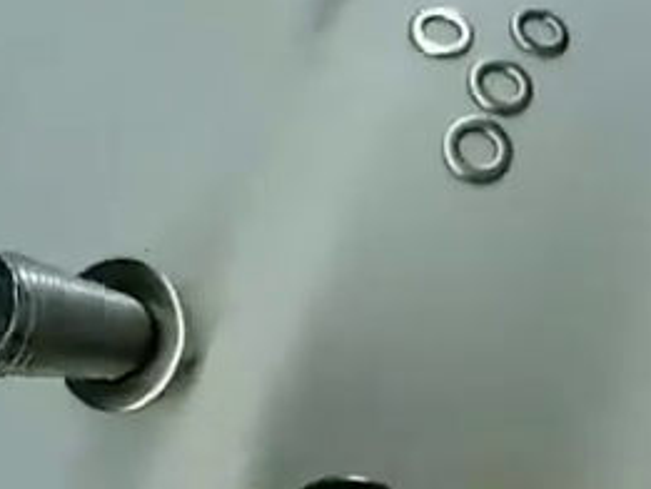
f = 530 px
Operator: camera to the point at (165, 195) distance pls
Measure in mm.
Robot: In camera coordinates, the point at (165, 195) has a depth of 139 mm.
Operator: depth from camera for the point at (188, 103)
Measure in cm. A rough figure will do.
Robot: The estimated depth of the point at (188, 103) from the camera is 15 cm.
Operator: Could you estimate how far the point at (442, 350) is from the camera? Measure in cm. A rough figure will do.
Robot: From the lens, the point at (442, 350) is about 13 cm away.
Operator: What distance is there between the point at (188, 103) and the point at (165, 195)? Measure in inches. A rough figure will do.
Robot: Straight-line distance, the point at (188, 103) to the point at (165, 195): 1 in.
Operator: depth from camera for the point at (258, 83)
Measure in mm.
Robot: Seen from the camera, the point at (258, 83) lies at a depth of 146 mm.
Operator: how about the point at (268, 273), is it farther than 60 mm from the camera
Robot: Yep
